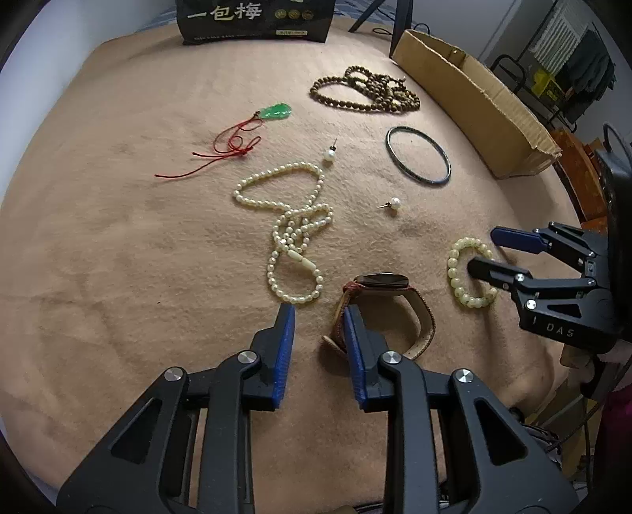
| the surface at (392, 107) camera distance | 21.4 centimetres |
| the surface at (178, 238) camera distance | 13.6 centimetres |
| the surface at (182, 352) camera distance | 11.4 centimetres |
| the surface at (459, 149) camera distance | 21.9 centimetres |
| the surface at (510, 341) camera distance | 15.0 centimetres |
